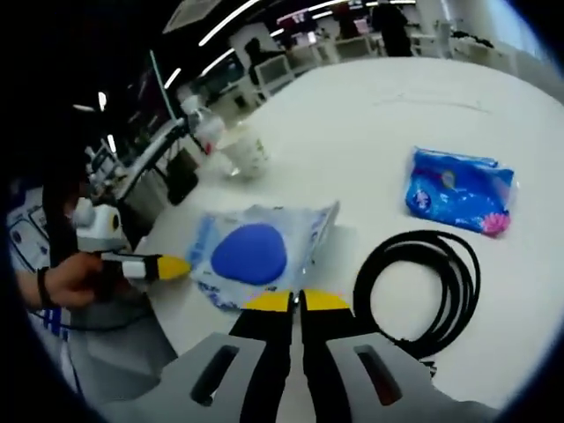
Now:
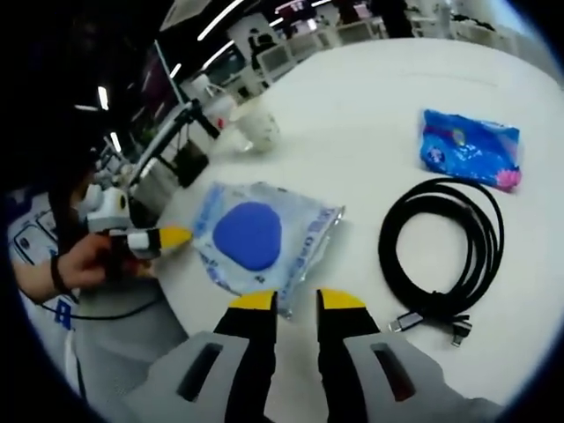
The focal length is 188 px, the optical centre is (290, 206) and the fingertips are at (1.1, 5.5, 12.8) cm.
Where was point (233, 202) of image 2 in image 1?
[228, 228]
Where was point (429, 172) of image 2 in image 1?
[413, 217]
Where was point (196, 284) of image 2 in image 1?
[195, 311]
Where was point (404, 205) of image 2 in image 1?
[382, 254]
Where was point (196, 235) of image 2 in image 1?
[193, 267]
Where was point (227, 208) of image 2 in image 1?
[223, 235]
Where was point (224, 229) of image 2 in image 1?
[222, 254]
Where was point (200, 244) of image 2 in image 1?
[198, 274]
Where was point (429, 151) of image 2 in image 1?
[415, 195]
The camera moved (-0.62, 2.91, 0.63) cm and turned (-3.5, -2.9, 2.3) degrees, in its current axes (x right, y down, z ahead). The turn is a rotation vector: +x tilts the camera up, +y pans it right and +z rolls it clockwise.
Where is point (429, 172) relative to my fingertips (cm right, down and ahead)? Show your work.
In image 1: (413, 217)
Lens distortion: too large to triangulate
Depth ≈ 14.4 cm
Right of the camera ≈ 13.6 cm
Down from the camera ≈ -3.3 cm
From the fingertips = (right, down, depth) - fingertips = (13.6, -3.3, 14.4) - (1.1, 5.5, 12.8) = (12.5, -8.8, 1.6) cm
Between the fingers? no
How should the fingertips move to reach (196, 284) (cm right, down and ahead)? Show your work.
In image 1: (195, 311)
Lens distortion: too large to triangulate
Depth ≈ 21.1 cm
Right of the camera ≈ -12.6 cm
Down from the camera ≈ 10.4 cm
From the fingertips = (right, down, depth) - fingertips = (-12.6, 10.4, 21.1) - (1.1, 5.5, 12.8) = (-13.7, 4.9, 8.3) cm
Between the fingers? no
